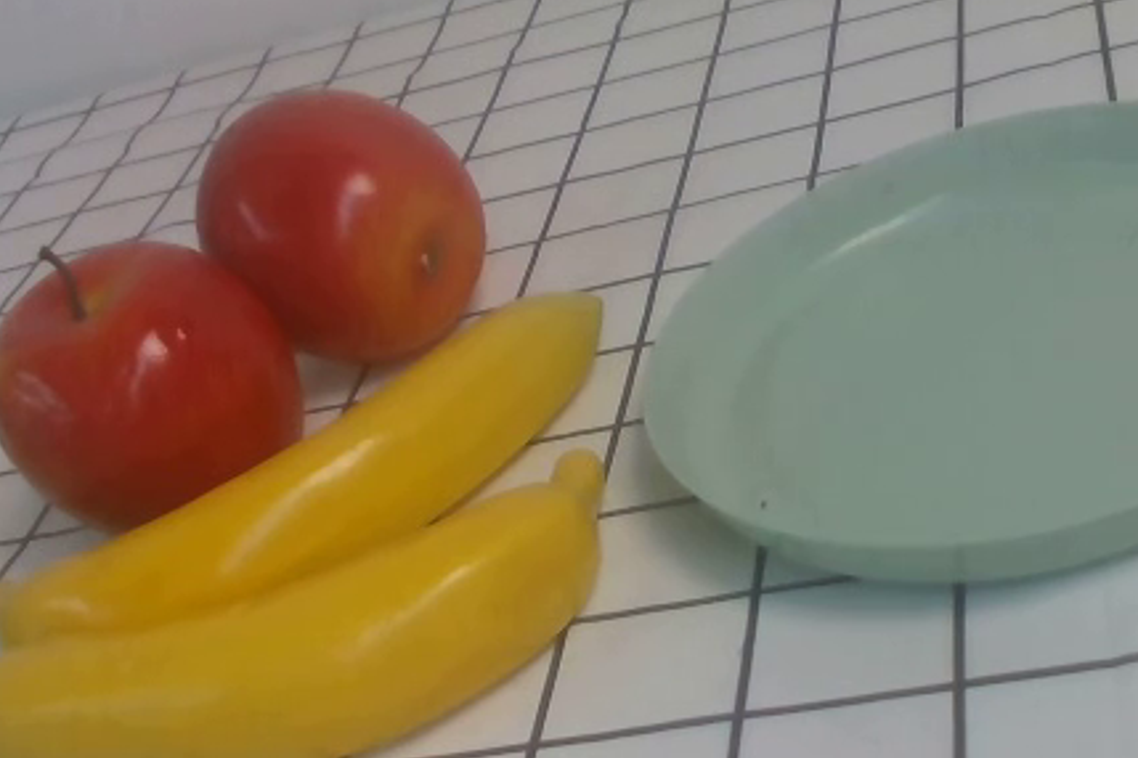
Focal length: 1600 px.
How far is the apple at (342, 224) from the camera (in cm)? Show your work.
True size ≈ 7.1 cm
Edges: (263, 302), (434, 136)
Size in pixels = sqrt((434 - 263)^2 + (302 - 136)^2) = 238 px
Depth = focal length * true size / size in pixels = 1600 * 7.1 / 238 = 47.7 cm
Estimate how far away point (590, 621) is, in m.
0.385
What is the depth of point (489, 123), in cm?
62.3
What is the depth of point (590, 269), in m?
0.515
